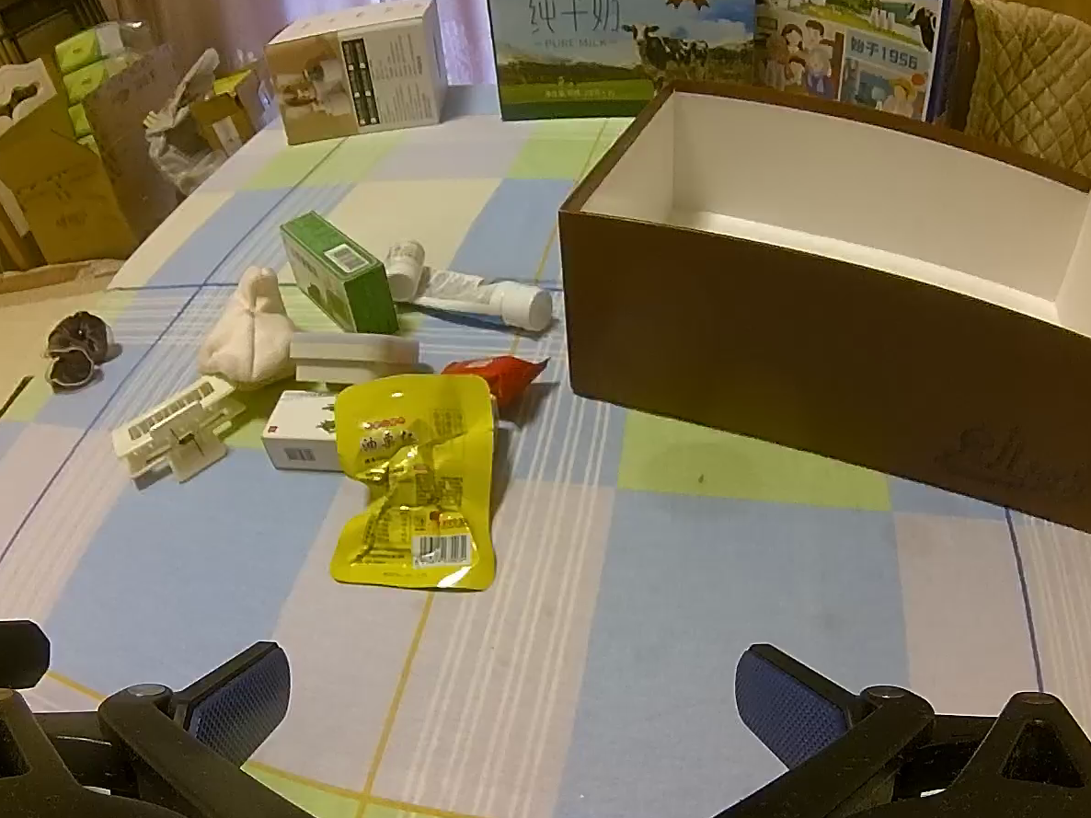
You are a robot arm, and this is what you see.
When the green box at column 338, row 273 is moved over to the brown box at column 844, row 282, does it end up farther from the camera or closer to it?
Closer.
Considering only width, is the yellow snack pouch narrow enough to pass between fingers opened to 20 cm? True or false?
True.
In the picture, would the brown box at column 844, row 282 be moved right or left to get to the green box at column 338, row 273?
Left.
Considering only the vertical axis of the image, is the green box at column 338, row 273 down or up from the yellow snack pouch?
Up.
Relative position in the image: is the yellow snack pouch right or left of the brown box at column 844, row 282?
Left.
